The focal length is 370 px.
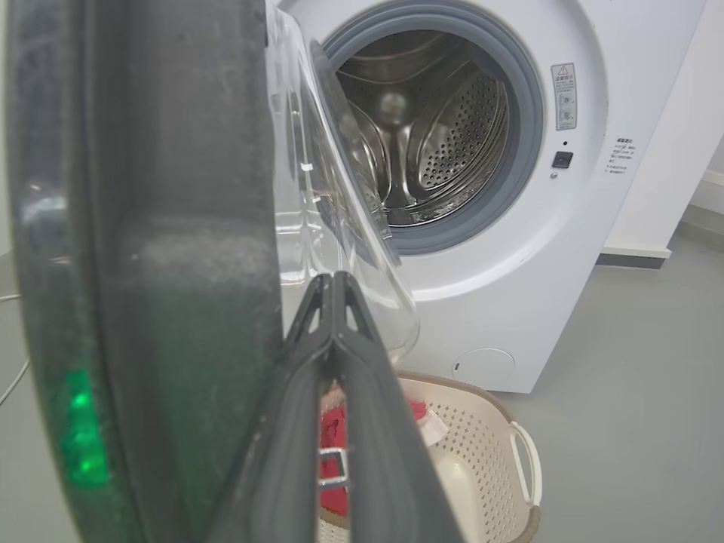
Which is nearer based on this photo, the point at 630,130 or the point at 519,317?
the point at 630,130

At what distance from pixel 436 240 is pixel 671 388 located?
2.232 feet

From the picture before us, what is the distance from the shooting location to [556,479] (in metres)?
0.636

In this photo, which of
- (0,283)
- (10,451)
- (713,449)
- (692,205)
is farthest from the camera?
(692,205)

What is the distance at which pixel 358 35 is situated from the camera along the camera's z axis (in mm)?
439

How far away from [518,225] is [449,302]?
0.162 metres

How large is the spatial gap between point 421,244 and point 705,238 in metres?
1.478

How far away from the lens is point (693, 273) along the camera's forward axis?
1248 mm

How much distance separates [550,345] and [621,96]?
0.412 metres

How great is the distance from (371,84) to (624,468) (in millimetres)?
888

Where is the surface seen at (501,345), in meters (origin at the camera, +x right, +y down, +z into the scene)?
(0.247, 0.132, 0.677)

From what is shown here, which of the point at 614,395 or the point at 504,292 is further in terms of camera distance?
the point at 614,395

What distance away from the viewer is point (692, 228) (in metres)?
1.445

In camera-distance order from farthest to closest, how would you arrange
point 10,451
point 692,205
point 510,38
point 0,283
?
point 692,205
point 0,283
point 10,451
point 510,38

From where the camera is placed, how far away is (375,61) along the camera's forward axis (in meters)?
0.758

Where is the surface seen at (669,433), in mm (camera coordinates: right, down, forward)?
(592, 313, 727)

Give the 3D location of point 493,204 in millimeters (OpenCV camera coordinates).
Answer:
(193, -99, 553)

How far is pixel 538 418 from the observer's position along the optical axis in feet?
2.407

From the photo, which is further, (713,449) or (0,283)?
(0,283)

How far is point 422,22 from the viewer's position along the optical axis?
43.0 cm

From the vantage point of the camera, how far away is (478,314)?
63.6 centimetres

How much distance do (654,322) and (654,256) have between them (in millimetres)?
330

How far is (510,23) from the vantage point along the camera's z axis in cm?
42.8
